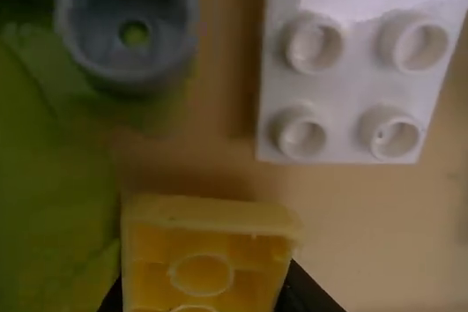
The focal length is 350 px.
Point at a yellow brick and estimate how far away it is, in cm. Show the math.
Pixel: (201, 275)
Edge pixels: (122, 268), (287, 268)
Size in pixels = 287 − 122 = 165 px
True size ≈ 3.4 cm
Depth = focal length × true size / size in pixels = 350 × 3.4 / 165 = 7.2 cm
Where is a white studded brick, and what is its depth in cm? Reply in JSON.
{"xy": [353, 55], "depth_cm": 5.8}
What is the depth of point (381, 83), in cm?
6.0
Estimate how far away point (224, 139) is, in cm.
7.9
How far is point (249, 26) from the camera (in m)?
0.067
